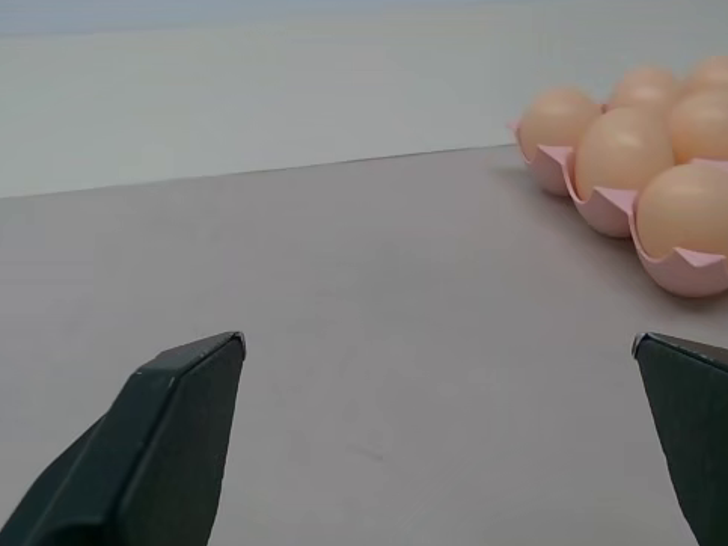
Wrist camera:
Measured across, the smooth oval egg near 626,148 comes to 3.7 centimetres.
